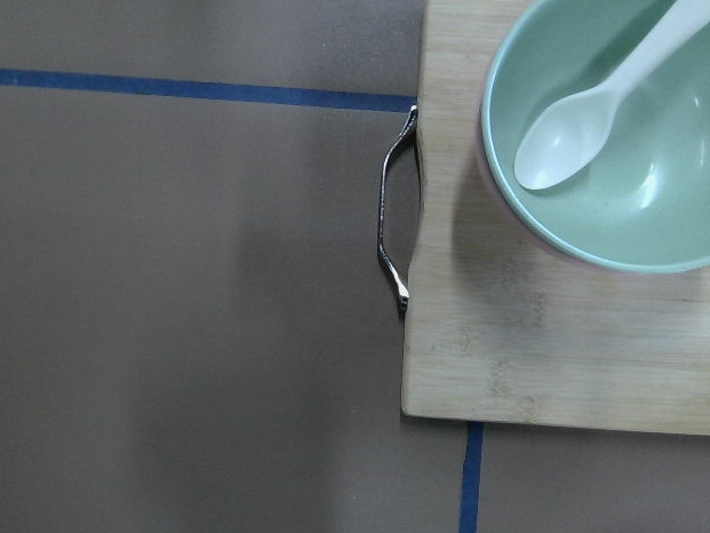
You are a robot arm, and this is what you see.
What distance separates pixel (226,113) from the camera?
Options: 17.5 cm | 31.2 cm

31.2 cm

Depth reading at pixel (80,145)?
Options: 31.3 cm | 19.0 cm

31.3 cm

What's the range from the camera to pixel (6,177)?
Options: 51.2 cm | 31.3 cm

31.3 cm

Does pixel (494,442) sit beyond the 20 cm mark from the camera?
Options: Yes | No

Yes

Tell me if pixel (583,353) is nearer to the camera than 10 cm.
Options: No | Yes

No

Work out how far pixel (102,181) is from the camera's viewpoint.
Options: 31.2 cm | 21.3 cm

31.2 cm

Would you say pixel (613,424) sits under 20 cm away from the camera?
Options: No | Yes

No

